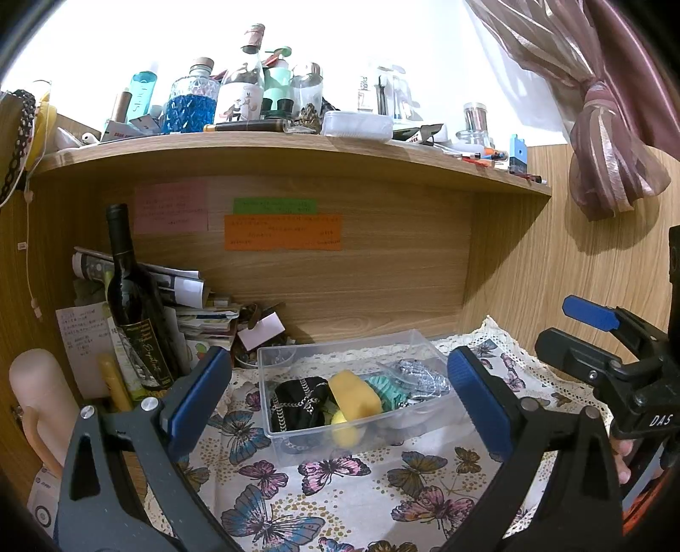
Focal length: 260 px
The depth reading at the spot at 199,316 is thirty-two centimetres.
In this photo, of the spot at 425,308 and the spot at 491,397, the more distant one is the spot at 425,308.
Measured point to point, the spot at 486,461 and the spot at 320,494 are twenty centimetres apart.
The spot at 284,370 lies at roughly thirty-eight centimetres from the camera.
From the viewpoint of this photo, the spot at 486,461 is twenty-two centimetres away.
